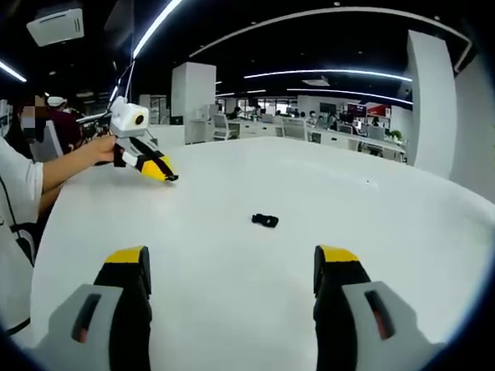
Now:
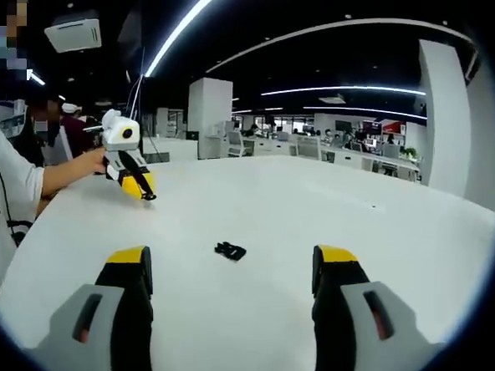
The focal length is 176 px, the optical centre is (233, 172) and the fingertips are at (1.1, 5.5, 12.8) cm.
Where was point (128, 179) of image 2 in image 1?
[148, 163]
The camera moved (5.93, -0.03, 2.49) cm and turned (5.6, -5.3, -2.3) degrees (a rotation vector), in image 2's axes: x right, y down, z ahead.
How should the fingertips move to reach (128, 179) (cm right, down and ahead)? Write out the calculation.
In image 1: (148, 163)
Lens distortion: too large to triangulate
Estimated depth ~ 28.0 cm
Right of the camera ~ -19.0 cm
Down from the camera ~ 1.2 cm
Offset = (right, down, depth) - fingertips = (-19.0, 1.2, 28.0) - (1.1, 5.5, 12.8) = (-20.1, -4.3, 15.2) cm
Would the fingertips close on that exact spot? no
